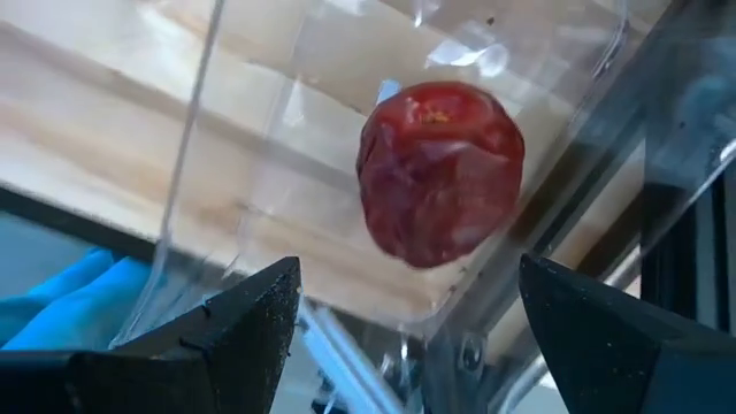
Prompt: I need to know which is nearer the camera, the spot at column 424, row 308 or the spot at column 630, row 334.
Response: The spot at column 630, row 334.

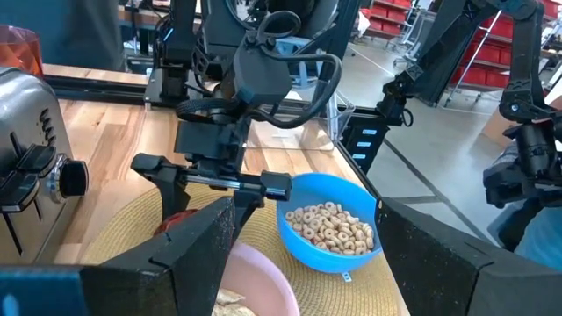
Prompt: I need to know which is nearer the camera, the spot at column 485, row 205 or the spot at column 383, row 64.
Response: The spot at column 485, row 205.

